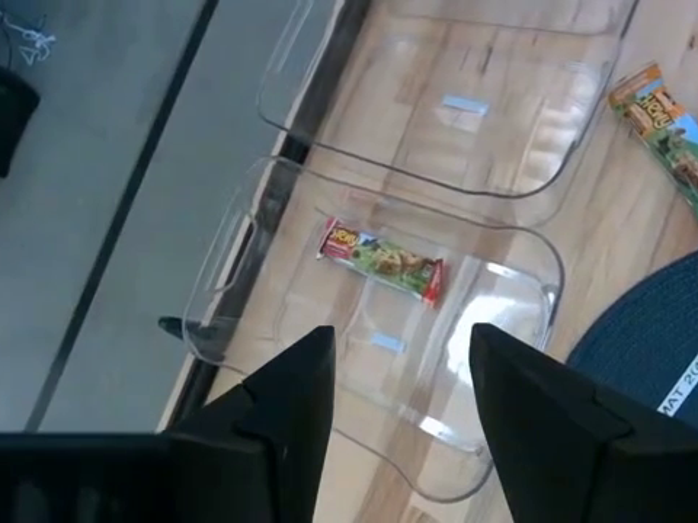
Compared to the spot at pixel 474,44, how much farther from the lens is the spot at pixel 109,311?
A: 0.76 metres
B: 0.41 metres
C: 1.43 metres

C

Compared to the spot at pixel 550,324, how much farther from the lens is the spot at pixel 118,131?
A: 3.62 metres
B: 15.69 metres
C: 1.74 metres
D: 7.53 metres

C

Compared to the spot at pixel 61,268, how much farther from the lens is the spot at pixel 19,70?
A: 0.50 metres
B: 0.80 metres

A

Is the spot at pixel 339,352 nearer than 0.6 metres to the camera or not?
A: No
B: Yes

B

I'd like to know the distance between the spot at pixel 550,324 and the spot at pixel 109,311.
A: 1.88 metres
B: 6.67 metres
C: 3.54 metres

A

